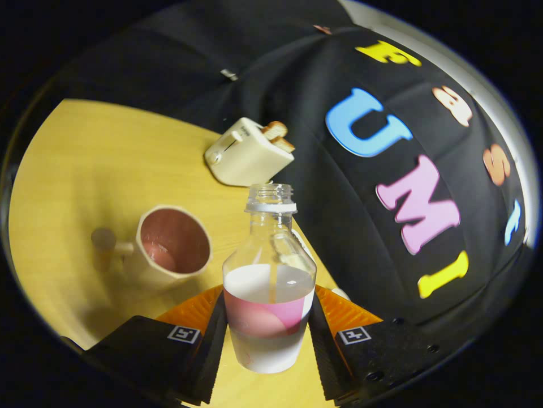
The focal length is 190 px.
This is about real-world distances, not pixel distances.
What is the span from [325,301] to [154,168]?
0.384 metres

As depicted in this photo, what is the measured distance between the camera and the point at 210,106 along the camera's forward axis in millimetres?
847

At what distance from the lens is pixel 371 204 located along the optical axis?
650 mm

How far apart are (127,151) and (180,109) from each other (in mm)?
653

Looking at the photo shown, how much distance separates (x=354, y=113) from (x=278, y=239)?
796 mm

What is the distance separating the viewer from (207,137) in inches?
24.79

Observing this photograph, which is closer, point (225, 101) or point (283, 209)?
point (283, 209)

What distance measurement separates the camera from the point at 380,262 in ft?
2.093

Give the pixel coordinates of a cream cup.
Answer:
(172, 244)

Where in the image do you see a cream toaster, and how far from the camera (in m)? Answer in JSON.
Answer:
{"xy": [248, 153], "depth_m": 0.415}

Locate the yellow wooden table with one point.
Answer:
[81, 170]

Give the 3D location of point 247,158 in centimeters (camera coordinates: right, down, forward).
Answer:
(-5.7, -12.3, 42.3)

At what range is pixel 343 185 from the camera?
694 millimetres

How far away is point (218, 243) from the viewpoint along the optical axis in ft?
1.026

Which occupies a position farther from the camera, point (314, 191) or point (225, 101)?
point (225, 101)

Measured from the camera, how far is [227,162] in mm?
433

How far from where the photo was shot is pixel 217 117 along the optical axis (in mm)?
926

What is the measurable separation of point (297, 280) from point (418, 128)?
859mm

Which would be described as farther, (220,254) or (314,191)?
(314,191)

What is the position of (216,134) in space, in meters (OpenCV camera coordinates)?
(-0.235, -0.341, 0.718)
